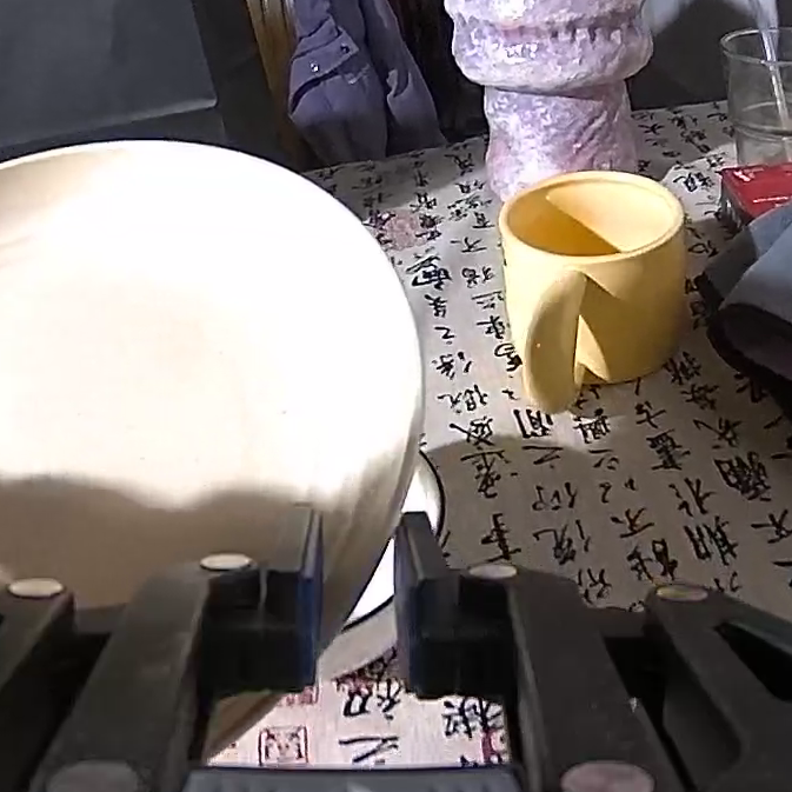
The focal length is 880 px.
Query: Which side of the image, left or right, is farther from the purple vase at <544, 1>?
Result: left
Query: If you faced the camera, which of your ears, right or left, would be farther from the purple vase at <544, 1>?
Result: right
